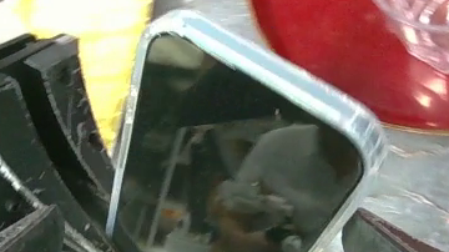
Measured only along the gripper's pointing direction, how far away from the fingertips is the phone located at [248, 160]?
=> Around 0.008 m.
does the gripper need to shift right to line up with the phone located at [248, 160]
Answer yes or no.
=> Yes.
